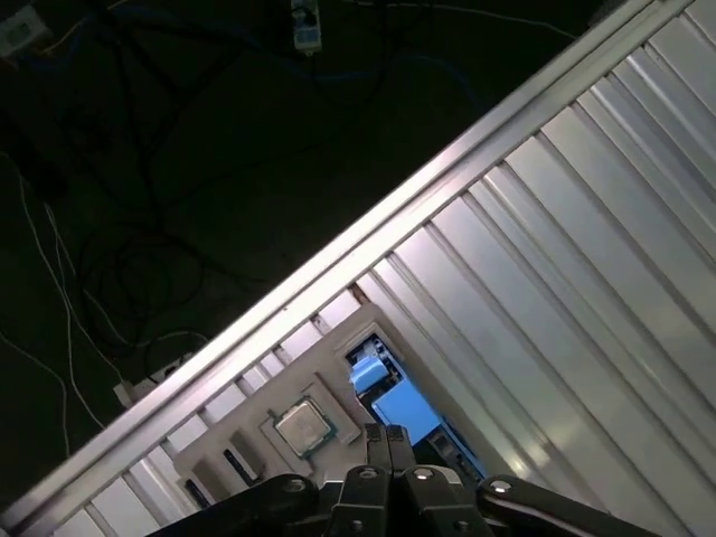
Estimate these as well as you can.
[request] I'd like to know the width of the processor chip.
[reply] It measures about 3 cm.
